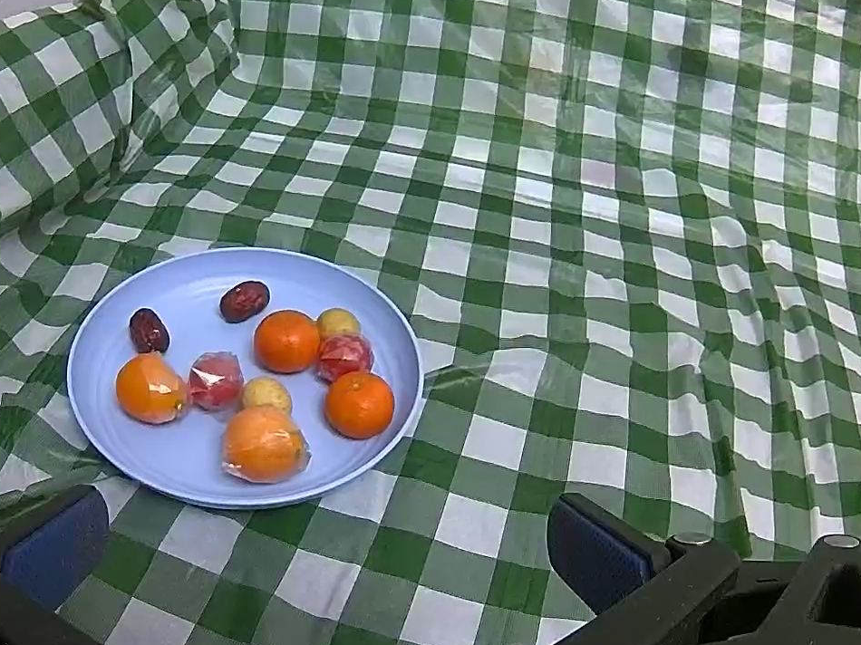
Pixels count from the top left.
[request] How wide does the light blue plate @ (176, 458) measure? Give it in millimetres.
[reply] 194 mm
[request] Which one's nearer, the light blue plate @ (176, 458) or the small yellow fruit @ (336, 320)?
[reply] the light blue plate
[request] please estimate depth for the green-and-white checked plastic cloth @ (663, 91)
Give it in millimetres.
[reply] 573 mm
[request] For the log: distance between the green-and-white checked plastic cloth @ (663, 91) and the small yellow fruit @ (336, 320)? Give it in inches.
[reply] 16.9 in
